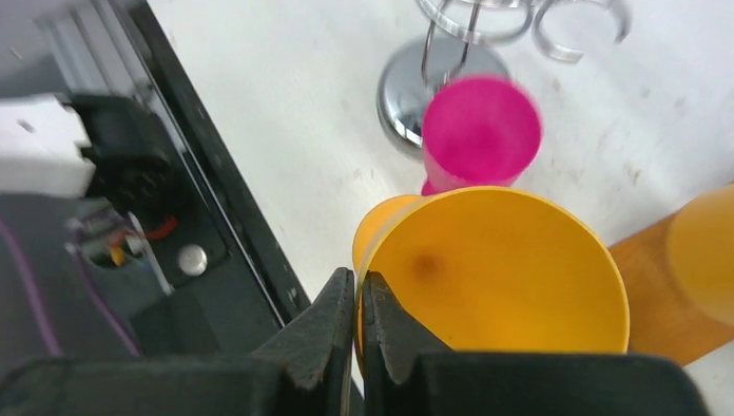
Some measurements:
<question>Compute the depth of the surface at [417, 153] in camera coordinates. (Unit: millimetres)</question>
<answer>Depth: 491 millimetres.</answer>
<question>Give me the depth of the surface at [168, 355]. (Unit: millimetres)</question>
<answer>Maybe 453 millimetres.</answer>
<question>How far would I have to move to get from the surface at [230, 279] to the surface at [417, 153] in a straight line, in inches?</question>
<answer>It's about 9.3 inches.</answer>
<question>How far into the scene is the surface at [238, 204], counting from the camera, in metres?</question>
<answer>Estimated at 0.501 metres.</answer>
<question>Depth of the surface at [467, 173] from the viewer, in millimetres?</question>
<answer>The depth is 396 millimetres.</answer>
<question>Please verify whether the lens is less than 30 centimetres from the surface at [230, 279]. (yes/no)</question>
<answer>No.</answer>
